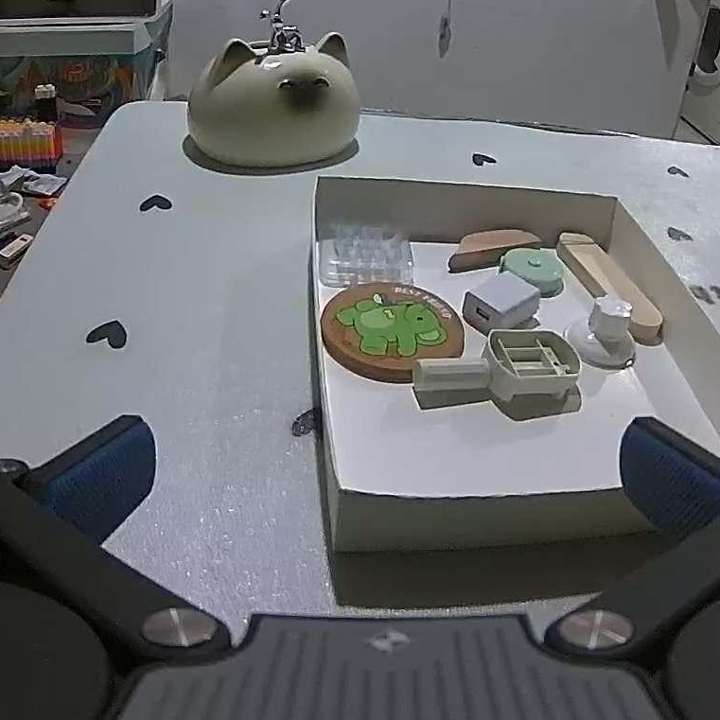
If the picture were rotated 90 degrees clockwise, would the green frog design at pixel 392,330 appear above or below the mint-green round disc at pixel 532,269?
above
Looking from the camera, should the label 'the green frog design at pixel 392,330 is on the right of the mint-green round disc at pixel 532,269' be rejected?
yes
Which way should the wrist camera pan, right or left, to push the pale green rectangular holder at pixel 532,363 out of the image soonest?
left
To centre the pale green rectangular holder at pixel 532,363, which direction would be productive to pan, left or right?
right
